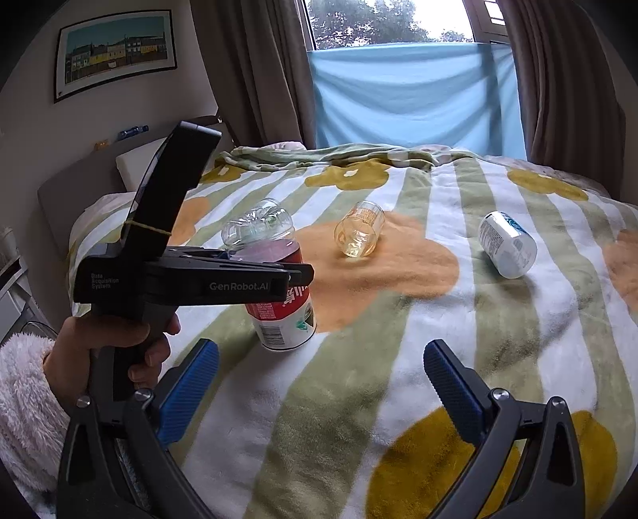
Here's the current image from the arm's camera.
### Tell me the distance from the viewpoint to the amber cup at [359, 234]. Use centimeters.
33.2 cm.

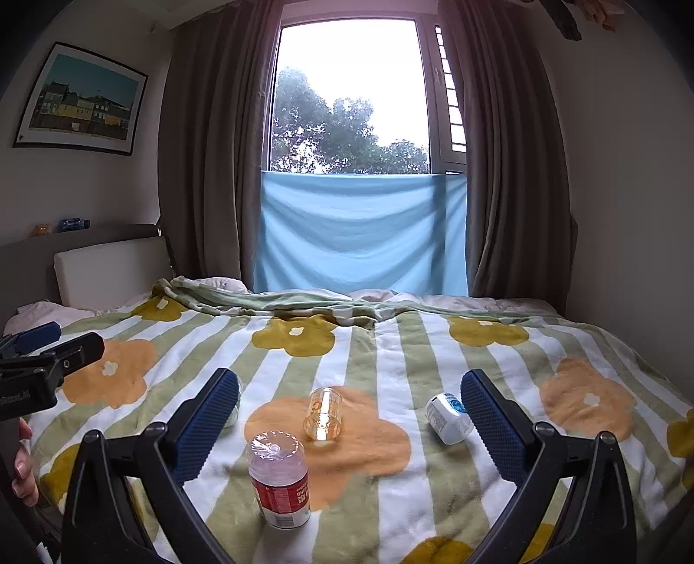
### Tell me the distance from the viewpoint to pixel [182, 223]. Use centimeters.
110.5 cm.

